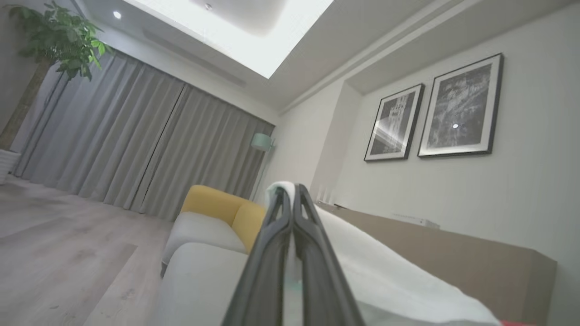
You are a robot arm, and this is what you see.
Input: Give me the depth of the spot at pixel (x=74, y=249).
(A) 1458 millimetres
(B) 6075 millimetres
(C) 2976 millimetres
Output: (A)
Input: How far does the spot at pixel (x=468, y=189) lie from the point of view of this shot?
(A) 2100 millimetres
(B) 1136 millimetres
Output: (B)
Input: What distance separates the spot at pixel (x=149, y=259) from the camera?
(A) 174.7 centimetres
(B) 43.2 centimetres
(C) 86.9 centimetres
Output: (A)
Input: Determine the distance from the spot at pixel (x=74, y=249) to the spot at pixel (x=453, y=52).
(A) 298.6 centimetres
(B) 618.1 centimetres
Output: (A)
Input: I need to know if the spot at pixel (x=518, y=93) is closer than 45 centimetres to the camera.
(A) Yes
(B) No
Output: (B)
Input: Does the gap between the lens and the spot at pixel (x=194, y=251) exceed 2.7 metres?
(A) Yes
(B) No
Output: (B)
